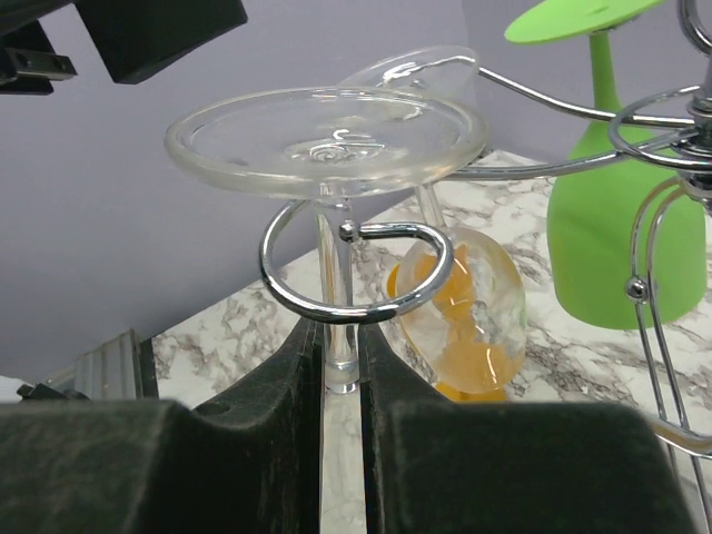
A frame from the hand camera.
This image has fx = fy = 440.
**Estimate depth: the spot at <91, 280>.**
~65.1cm

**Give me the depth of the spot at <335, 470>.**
~41.5cm

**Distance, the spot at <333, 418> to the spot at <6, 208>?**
~50.3cm

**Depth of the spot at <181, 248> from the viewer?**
~69.2cm

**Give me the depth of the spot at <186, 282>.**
~72.1cm

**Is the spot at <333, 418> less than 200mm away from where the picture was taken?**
no

